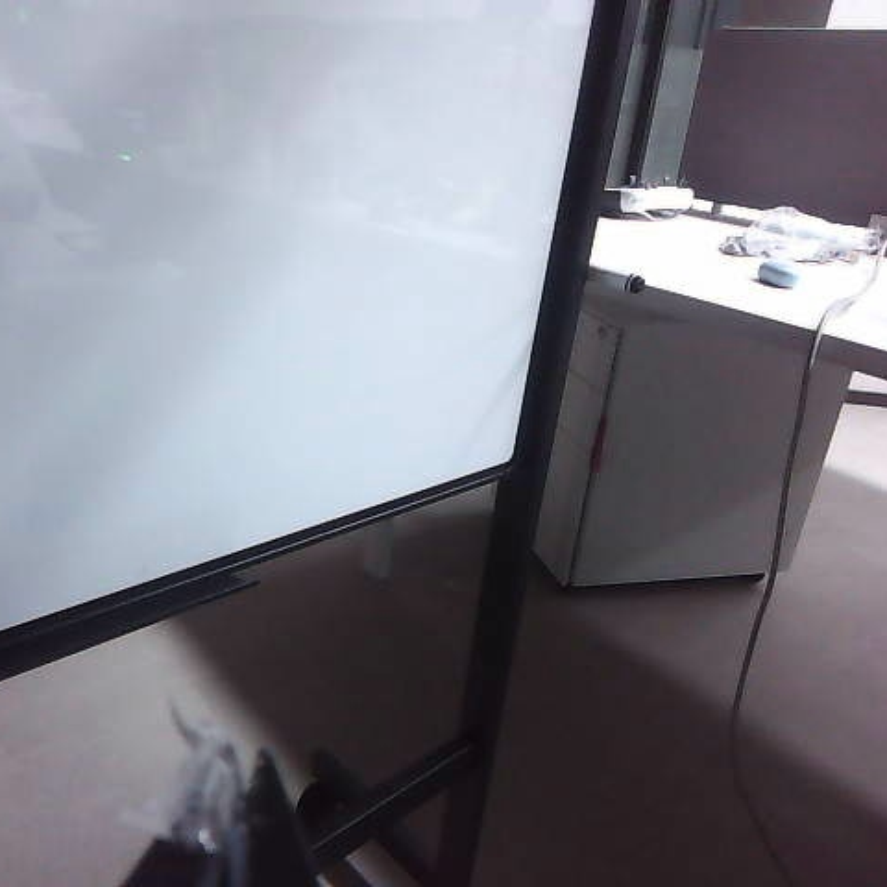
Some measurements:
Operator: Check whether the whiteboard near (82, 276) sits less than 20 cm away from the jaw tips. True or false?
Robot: false
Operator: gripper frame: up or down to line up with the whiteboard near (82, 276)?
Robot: down
